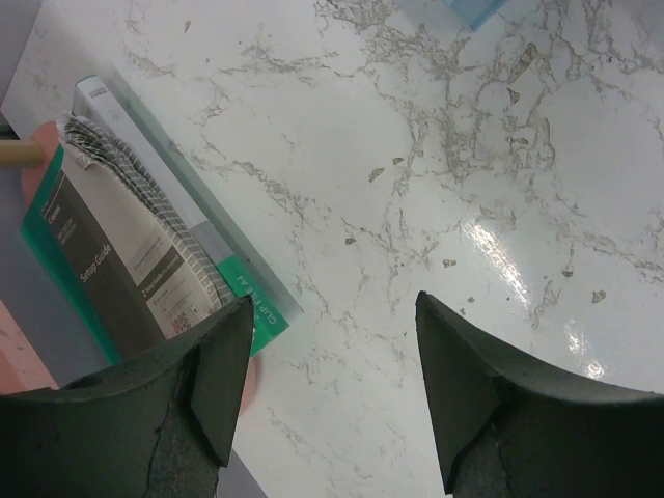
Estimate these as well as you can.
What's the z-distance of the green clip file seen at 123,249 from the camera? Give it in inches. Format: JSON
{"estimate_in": 16.0}
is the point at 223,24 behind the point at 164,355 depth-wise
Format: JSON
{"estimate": true}
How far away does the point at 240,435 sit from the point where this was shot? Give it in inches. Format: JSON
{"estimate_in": 18.6}
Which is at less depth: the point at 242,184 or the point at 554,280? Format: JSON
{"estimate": "point at 554,280"}
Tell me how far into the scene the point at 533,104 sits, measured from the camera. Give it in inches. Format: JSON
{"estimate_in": 10.7}
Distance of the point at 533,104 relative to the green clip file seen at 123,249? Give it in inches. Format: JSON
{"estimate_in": 15.1}
